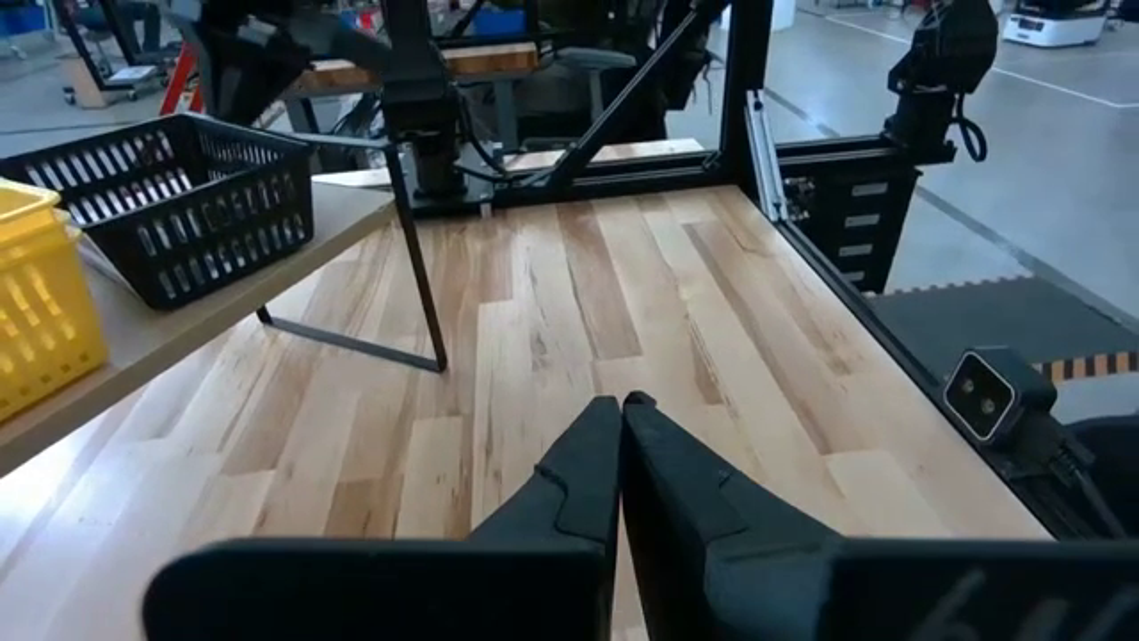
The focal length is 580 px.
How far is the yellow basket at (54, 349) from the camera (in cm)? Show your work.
Real span ≈ 7.6 cm
Edge pixels: (53, 194), (53, 392)
Span in the image = 392 - 194 = 198 px
Distance from the camera = focal length × real span / span in the image = 580 × 7.6 / 198 = 22.3 cm
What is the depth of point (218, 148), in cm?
34.8
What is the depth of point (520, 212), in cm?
68.9
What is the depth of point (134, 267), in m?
0.253
